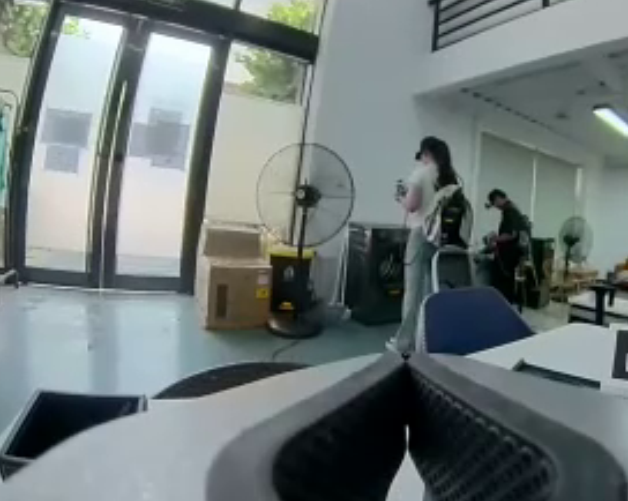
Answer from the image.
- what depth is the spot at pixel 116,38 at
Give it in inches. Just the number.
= 109.9
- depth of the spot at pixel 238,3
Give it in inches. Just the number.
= 121.1
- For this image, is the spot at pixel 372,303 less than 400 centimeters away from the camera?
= yes
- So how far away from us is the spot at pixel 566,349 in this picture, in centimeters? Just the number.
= 67.3
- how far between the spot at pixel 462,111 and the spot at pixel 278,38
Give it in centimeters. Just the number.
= 259.6
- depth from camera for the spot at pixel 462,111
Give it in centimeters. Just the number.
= 413.3
